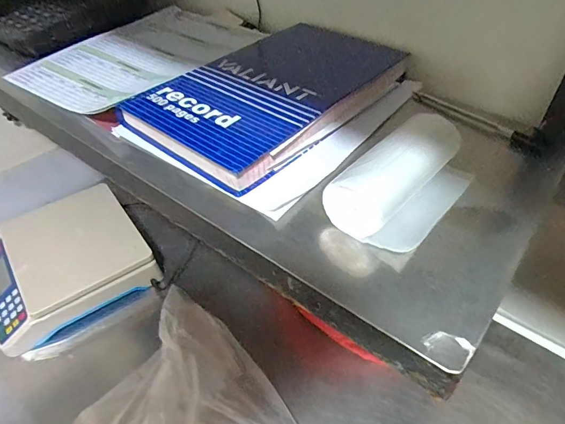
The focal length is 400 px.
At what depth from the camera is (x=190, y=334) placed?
21.14 inches

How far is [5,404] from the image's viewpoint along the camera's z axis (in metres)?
0.890

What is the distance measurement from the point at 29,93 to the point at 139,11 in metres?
0.211

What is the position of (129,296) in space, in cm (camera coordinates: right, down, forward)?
(-23.4, 13.0, 63.0)

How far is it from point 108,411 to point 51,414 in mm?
608

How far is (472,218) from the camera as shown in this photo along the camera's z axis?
1.057ft

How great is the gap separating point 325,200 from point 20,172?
2.199 feet

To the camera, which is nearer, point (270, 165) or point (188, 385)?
point (270, 165)

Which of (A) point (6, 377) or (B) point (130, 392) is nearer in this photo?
(B) point (130, 392)

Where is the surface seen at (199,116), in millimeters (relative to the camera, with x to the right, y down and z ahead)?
(-78, -90, 386)

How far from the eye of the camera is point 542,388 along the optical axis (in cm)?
51.7

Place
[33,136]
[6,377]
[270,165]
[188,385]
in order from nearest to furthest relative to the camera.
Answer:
[270,165]
[188,385]
[33,136]
[6,377]

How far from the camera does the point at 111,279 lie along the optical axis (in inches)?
23.36

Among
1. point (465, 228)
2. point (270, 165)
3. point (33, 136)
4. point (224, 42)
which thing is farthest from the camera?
point (33, 136)

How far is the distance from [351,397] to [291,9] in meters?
0.582

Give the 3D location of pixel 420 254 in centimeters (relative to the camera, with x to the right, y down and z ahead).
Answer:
(10.4, 3.2, 29.9)

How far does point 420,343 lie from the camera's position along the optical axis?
25.0cm

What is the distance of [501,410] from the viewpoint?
0.500 m

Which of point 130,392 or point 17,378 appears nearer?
point 130,392

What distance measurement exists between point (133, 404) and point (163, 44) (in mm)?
497

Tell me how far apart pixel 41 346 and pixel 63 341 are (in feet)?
0.089

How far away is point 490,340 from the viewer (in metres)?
0.545

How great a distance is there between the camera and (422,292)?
27.8 cm
